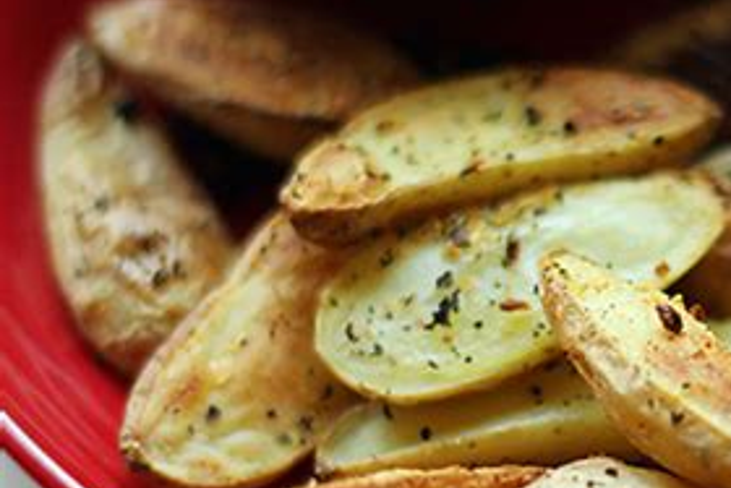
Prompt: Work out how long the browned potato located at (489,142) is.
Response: about 6.0 centimetres

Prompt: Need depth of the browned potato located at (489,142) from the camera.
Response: about 43.6 centimetres

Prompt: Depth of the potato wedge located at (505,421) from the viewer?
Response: about 41.4 centimetres

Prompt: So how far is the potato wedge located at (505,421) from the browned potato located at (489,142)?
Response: about 4.4 centimetres

